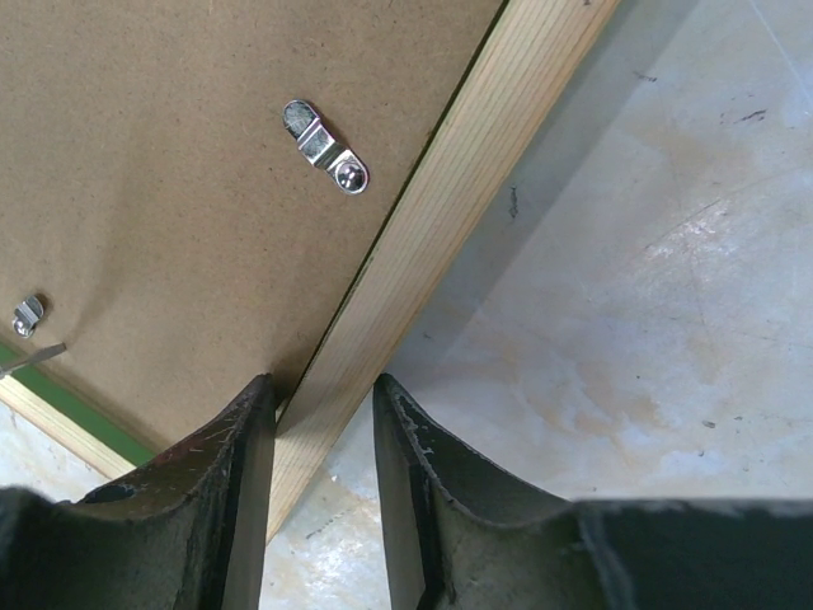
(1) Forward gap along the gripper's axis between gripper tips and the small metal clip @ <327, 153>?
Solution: 2.3 cm
